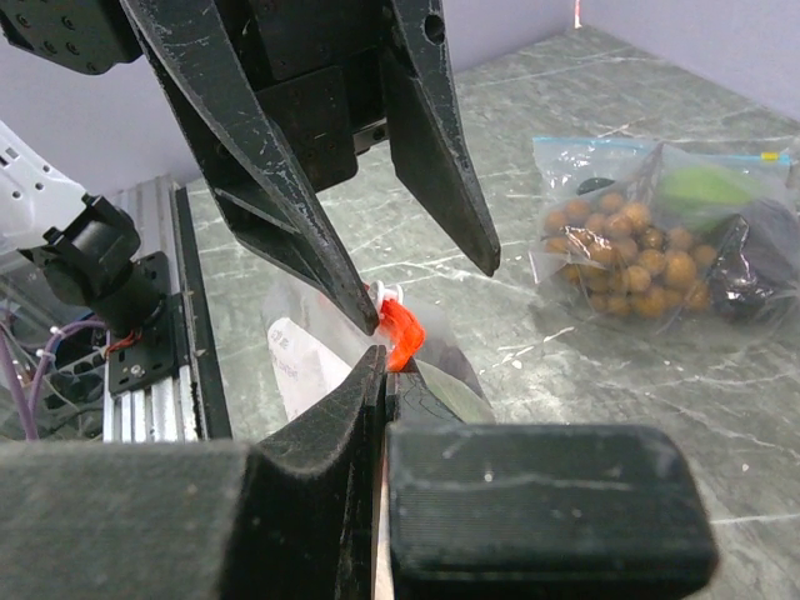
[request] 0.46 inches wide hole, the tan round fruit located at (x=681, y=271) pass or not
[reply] no
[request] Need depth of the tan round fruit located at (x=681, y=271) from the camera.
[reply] ~15.4 inches
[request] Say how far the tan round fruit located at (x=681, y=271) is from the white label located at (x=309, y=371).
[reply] ~12.5 inches
